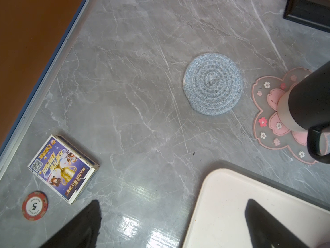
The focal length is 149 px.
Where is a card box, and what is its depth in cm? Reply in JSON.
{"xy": [63, 165], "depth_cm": 23.0}
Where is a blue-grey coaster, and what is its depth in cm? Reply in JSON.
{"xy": [212, 83], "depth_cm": 26.1}
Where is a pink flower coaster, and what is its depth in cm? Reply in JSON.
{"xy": [267, 121], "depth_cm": 25.3}
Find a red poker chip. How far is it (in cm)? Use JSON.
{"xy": [34, 206], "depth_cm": 23.6}
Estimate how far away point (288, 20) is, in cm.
28.7
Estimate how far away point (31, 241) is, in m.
0.230
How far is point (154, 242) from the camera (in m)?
0.226
